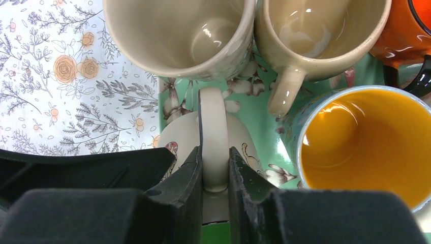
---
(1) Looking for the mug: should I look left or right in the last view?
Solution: right
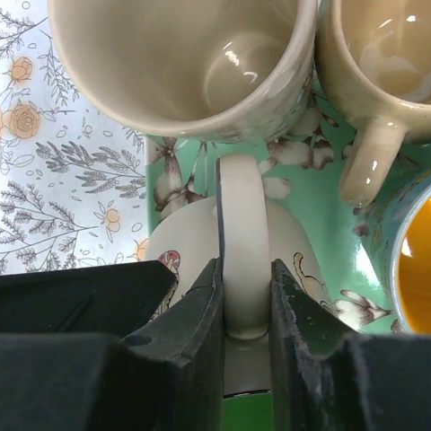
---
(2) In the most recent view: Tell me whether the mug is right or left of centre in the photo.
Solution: right
